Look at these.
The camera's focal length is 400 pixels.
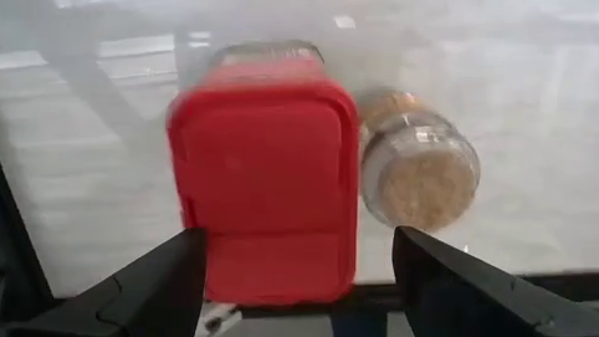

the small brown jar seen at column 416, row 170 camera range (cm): 12.9
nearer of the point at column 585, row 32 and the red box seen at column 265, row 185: red box seen at column 265, row 185
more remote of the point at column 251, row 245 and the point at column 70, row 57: point at column 70, row 57
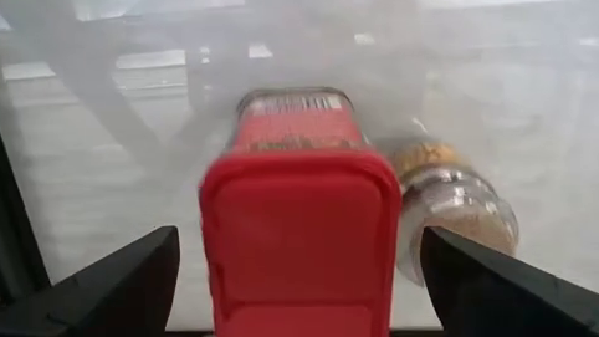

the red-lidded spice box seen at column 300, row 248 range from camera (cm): 9.3
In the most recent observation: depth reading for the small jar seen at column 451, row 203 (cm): 12.6
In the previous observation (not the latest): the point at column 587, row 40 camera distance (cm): 17.1
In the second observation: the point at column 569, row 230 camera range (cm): 18.8
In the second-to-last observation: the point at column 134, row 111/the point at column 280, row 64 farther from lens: point at column 134, row 111
